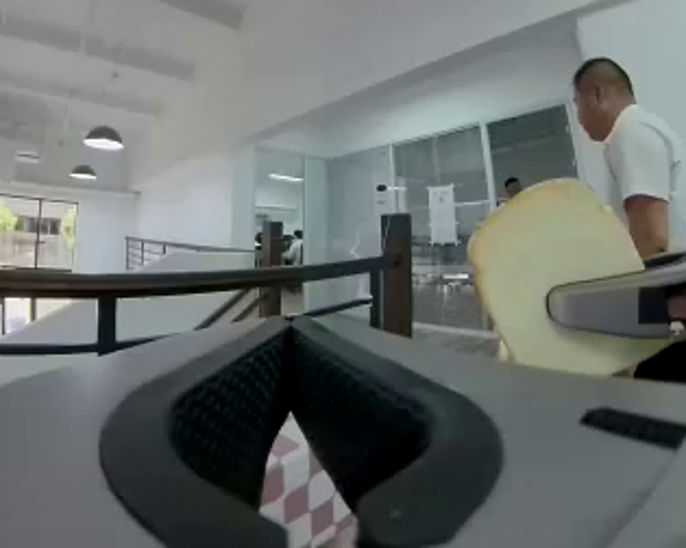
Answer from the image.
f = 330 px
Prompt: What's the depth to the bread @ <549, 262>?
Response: About 21 centimetres.

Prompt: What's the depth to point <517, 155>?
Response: About 313 centimetres.

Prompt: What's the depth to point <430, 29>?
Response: About 158 centimetres.

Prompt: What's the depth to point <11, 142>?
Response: About 366 centimetres.

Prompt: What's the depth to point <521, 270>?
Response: About 22 centimetres.

